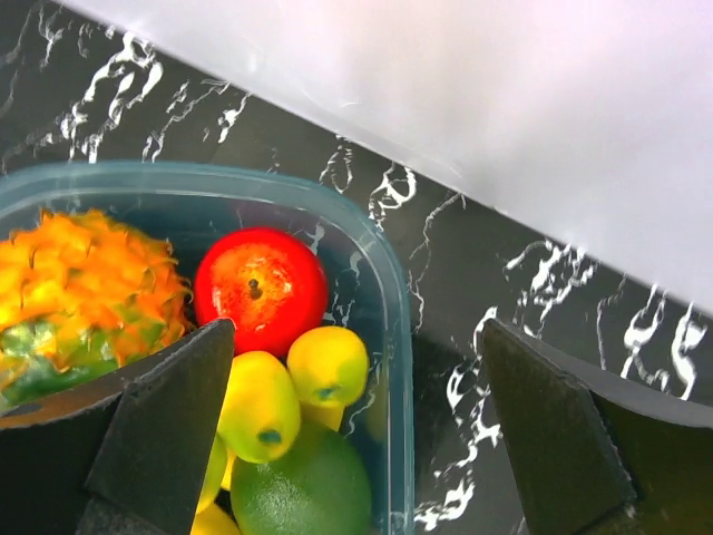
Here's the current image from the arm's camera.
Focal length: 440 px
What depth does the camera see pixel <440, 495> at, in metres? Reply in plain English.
Measured from the camera, pixel <440, 495> is 0.298 metres away.

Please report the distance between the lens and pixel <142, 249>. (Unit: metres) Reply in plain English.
Pixel <142, 249> appears at a camera distance of 0.219 metres.

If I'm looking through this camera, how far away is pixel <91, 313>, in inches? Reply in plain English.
Along the camera's viewing axis, pixel <91, 313> is 7.3 inches out.

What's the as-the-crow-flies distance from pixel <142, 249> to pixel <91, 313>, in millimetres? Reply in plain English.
As the crow flies, pixel <142, 249> to pixel <91, 313> is 44 millimetres.

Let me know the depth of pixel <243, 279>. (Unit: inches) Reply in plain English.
Seen from the camera, pixel <243, 279> lies at a depth of 9.0 inches.

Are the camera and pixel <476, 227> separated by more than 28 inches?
no

